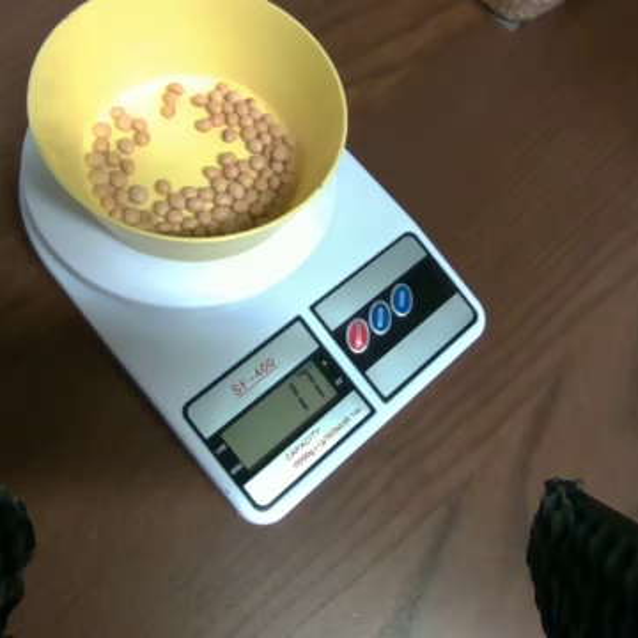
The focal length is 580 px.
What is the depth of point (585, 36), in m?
0.382
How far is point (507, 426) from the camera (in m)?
0.282
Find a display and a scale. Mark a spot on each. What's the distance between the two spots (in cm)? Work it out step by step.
Display: at (295, 401), depth: about 25.1 cm
Scale: at (279, 342), depth: about 25.5 cm
Difference in the image plane: about 2.6 cm
Depth difference = 25.5 - 25.1 = 0.4 cm
Straight-line distance = sqrt(difference in the image plane^2 + depth difference^2) = sqrt(2.6^2 + 0.4^2) = 2.6 cm
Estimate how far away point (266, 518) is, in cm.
23.7
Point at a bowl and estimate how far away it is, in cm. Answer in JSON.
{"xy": [126, 46], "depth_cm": 24.2}
